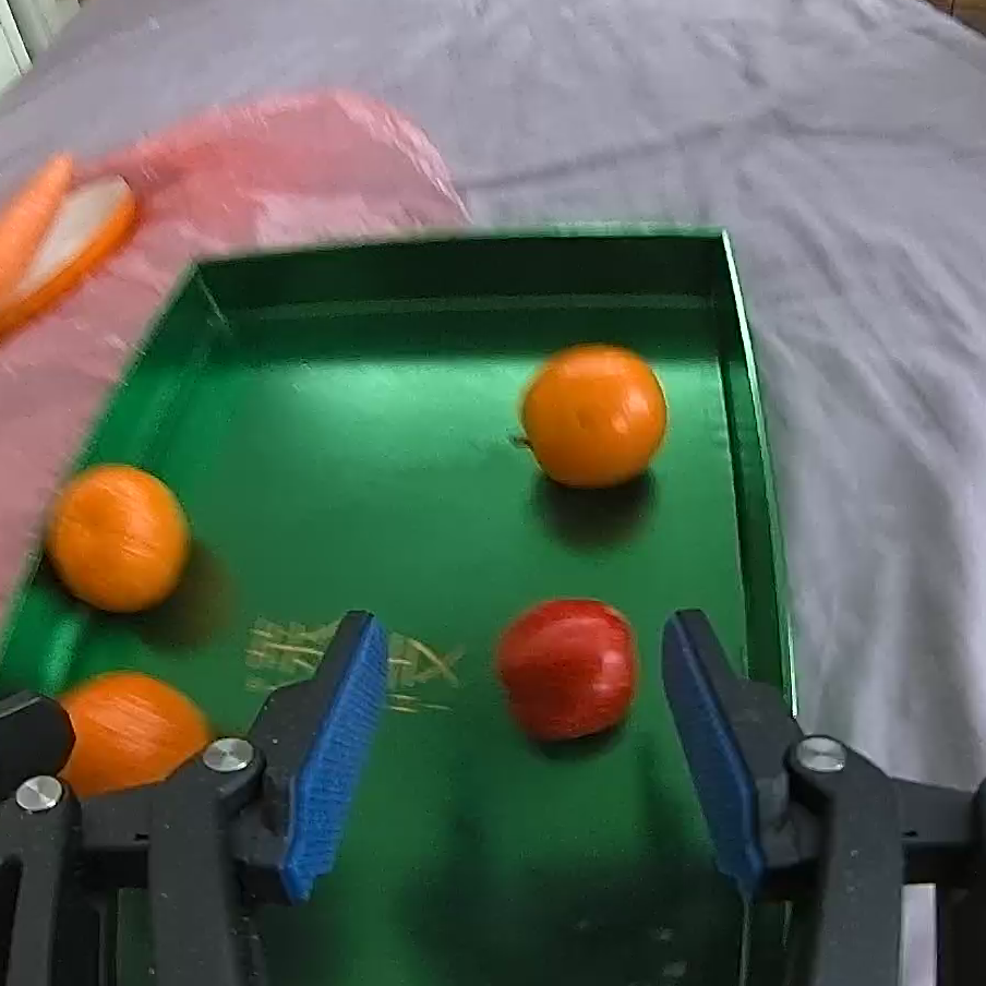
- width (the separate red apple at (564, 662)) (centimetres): 3
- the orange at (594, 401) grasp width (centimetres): 4
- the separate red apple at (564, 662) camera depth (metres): 0.14
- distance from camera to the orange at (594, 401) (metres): 0.18
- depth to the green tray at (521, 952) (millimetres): 123
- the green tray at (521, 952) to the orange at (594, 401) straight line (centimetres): 14
